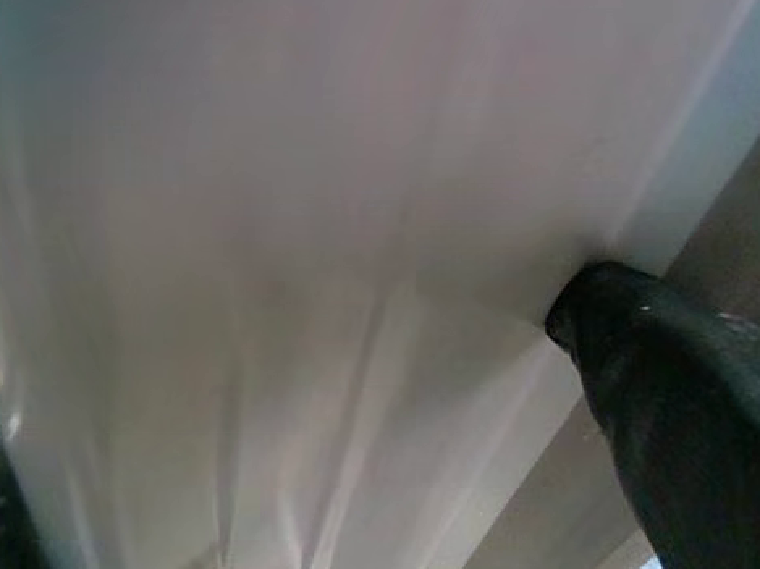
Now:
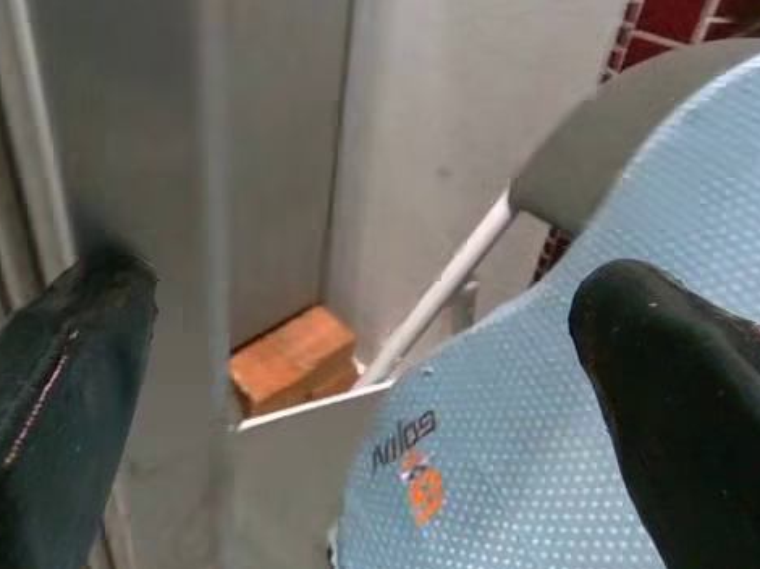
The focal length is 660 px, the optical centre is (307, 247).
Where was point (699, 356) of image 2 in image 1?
on the gripper
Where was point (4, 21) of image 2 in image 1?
moved
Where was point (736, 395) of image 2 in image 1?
on the gripper
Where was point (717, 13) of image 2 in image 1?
out of view
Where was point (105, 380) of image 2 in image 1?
on the gripper
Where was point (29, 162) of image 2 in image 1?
moved
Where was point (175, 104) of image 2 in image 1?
moved
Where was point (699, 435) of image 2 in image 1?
on the gripper
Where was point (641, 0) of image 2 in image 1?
out of view
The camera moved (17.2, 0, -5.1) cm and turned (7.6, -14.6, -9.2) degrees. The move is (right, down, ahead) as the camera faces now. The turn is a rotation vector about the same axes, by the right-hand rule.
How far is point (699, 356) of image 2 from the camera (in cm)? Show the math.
Same point in image 1: it moves with the camera, so can't triangulate
Estimated depth ≈ 7.4 cm
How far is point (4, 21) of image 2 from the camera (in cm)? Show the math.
Same point in image 1: it moved, so can't triangulate
Estimated depth ≈ 7.7 cm
